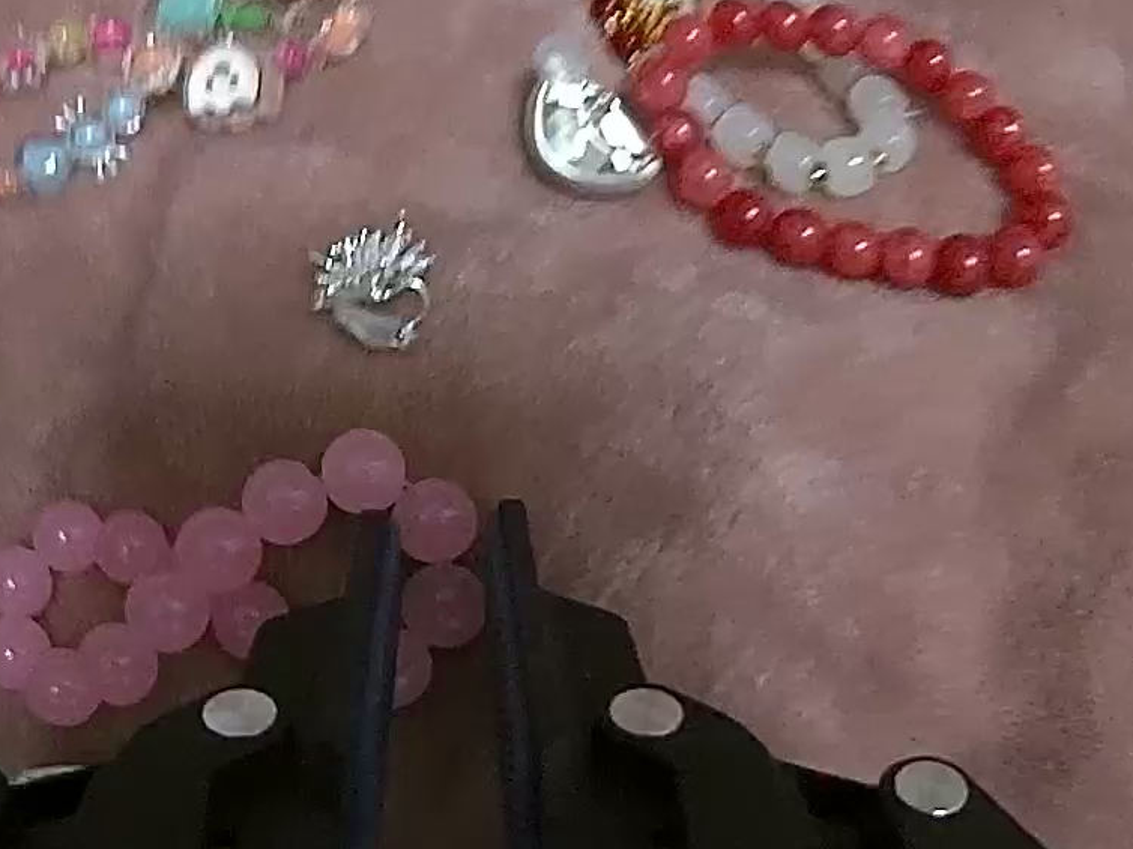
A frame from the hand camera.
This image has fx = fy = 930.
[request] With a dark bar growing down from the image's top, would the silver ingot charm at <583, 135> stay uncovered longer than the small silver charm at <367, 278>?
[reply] no
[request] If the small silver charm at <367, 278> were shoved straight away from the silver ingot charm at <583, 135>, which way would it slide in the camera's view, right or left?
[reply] left
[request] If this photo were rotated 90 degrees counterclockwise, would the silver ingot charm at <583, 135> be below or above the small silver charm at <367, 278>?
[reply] above
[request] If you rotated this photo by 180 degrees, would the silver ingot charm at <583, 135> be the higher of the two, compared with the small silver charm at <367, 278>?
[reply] no
